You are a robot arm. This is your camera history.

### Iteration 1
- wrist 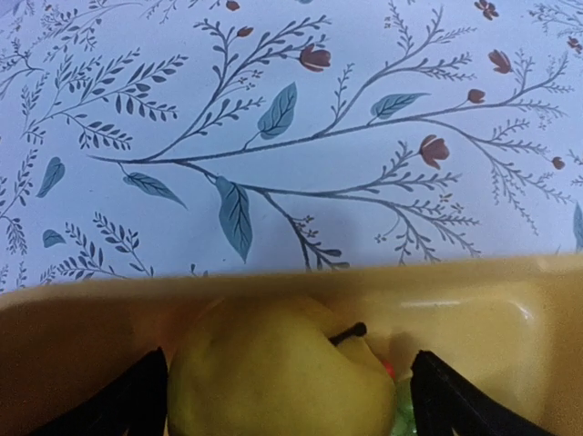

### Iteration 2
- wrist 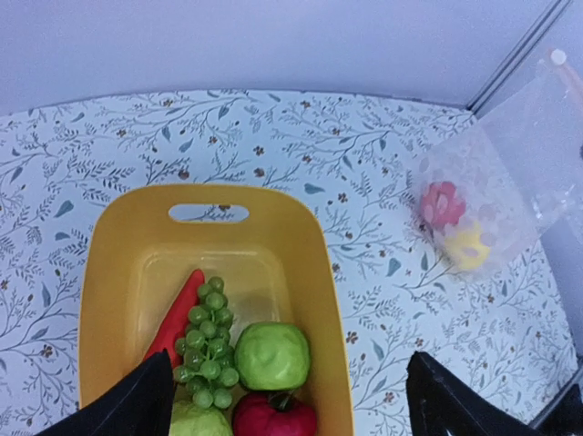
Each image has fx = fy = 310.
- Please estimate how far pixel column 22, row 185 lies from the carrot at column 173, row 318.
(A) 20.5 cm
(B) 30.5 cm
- (B) 30.5 cm
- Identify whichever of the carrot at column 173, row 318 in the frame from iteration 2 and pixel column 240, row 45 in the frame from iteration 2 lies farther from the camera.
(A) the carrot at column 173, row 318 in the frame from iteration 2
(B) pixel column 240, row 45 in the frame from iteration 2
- (B) pixel column 240, row 45 in the frame from iteration 2
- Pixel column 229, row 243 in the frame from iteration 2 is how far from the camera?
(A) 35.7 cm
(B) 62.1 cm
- (A) 35.7 cm
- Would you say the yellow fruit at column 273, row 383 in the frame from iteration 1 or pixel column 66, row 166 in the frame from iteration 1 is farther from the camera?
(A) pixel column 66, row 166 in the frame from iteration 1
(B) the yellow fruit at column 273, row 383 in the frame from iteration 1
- (A) pixel column 66, row 166 in the frame from iteration 1
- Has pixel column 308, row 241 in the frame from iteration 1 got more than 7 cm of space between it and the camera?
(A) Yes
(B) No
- (A) Yes
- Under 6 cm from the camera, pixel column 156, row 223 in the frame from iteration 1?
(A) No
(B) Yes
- (A) No
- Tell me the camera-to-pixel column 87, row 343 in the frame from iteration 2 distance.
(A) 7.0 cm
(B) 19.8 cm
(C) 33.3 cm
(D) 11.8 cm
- (B) 19.8 cm
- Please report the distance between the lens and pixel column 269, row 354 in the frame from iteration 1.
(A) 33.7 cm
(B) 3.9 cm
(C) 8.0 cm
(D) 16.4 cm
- (C) 8.0 cm
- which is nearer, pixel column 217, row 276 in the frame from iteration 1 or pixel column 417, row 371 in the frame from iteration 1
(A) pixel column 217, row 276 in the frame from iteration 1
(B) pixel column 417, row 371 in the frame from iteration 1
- (B) pixel column 417, row 371 in the frame from iteration 1
